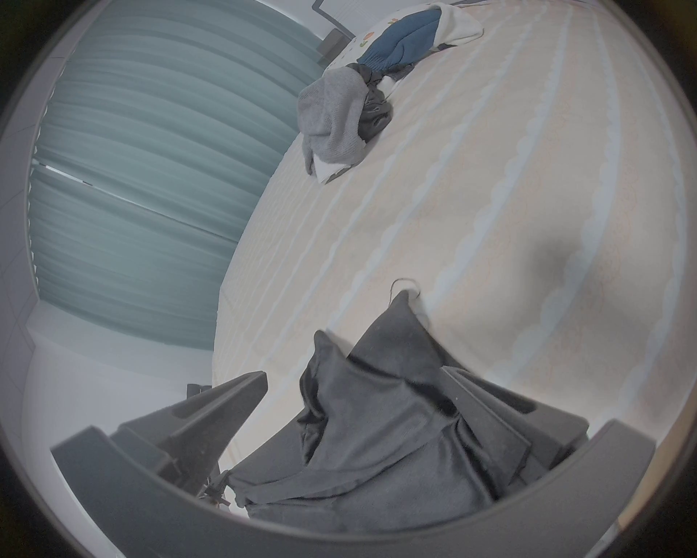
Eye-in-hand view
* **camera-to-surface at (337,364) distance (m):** 0.19
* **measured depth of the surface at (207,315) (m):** 1.77
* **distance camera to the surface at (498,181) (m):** 0.12
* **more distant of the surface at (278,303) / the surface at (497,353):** surface at (278,303)
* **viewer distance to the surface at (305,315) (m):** 0.28
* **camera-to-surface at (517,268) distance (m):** 0.10
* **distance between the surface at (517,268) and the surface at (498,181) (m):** 0.08
